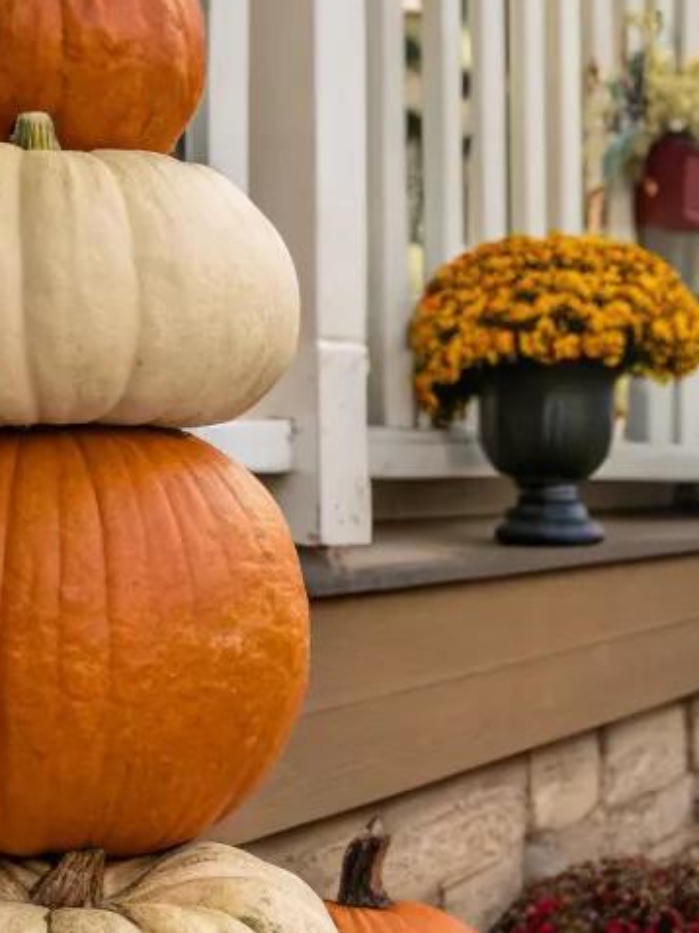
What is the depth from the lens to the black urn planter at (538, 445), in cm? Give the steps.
Edges: (546, 365), (546, 547)
Actual size across the view ≈ 30.0 cm
Size in pixels = 547 - 365 = 182 px
Focal length ≈ 2310 px
Depth = focal length * actual size / size in pixels = 2310 * 30.0 / 182 = 380.8 cm
